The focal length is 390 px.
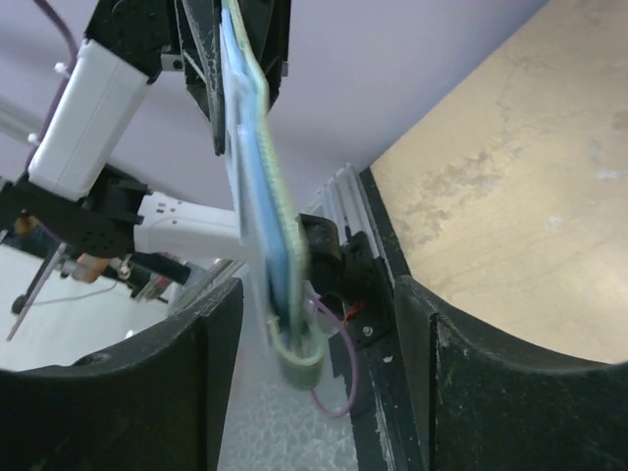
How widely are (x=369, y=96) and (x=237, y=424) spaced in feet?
2.076

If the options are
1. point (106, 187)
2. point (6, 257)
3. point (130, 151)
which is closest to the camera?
point (106, 187)

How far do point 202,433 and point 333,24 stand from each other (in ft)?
2.114

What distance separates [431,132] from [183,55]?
511 mm

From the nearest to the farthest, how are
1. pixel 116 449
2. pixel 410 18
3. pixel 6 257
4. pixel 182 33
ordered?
pixel 116 449, pixel 182 33, pixel 410 18, pixel 6 257

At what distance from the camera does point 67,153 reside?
372mm

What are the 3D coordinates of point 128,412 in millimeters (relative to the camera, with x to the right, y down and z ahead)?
(-31, 27, 61)

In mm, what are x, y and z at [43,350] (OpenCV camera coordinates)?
(-1677, 666, 2301)

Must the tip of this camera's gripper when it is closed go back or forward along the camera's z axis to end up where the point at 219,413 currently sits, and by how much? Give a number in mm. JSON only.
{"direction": "back", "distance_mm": 37}

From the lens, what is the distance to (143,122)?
2.230 feet

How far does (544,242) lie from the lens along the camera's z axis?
418mm

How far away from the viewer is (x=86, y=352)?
2.405 meters

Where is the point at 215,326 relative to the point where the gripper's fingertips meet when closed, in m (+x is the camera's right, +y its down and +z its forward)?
(-0.028, 0.008, -0.042)

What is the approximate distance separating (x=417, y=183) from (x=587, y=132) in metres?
0.239

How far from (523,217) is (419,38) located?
1.206 ft

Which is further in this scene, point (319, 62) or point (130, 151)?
point (130, 151)

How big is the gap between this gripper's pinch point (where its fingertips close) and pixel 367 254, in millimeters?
477

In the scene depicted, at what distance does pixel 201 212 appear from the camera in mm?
467

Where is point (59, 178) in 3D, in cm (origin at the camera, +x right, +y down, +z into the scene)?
(-26.5, -6.3, 38.6)

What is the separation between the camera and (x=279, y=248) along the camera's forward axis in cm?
10.4

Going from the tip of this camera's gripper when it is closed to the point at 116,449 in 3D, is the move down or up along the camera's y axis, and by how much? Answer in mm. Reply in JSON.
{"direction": "down", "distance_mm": 18}

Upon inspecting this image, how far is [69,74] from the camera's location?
339 mm

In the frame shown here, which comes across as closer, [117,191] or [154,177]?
[117,191]

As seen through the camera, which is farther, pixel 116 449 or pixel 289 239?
pixel 289 239

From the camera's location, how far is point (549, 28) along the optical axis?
1.822 ft

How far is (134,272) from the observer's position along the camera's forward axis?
1660 millimetres

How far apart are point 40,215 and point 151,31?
233 millimetres
